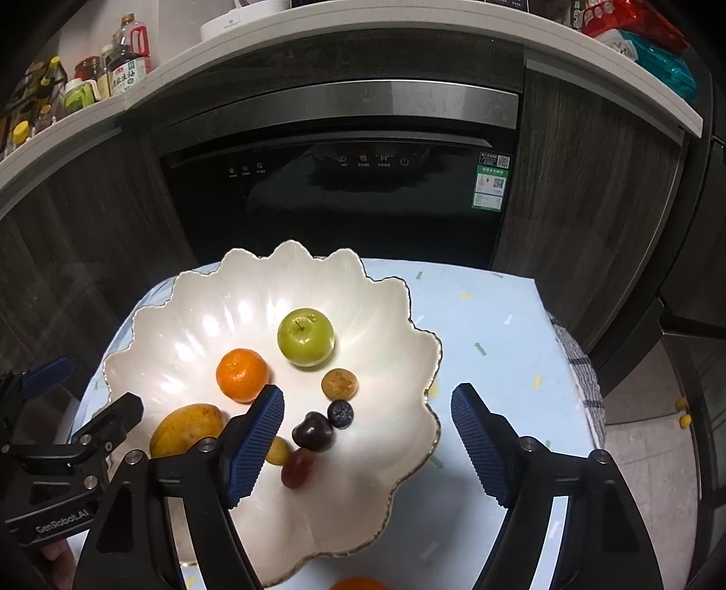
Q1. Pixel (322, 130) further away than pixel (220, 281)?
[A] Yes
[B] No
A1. A

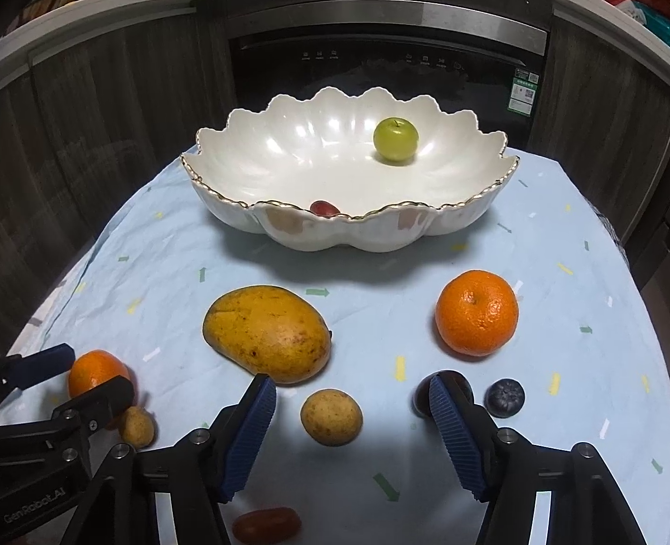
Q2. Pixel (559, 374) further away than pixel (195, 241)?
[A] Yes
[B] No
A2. B

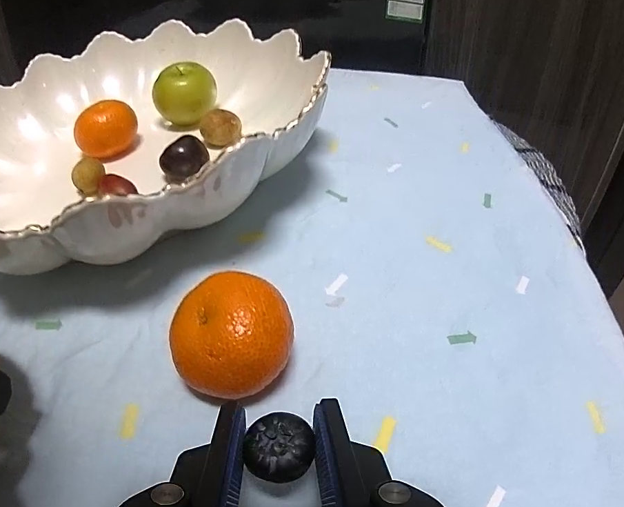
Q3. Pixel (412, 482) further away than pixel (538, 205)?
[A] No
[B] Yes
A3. A

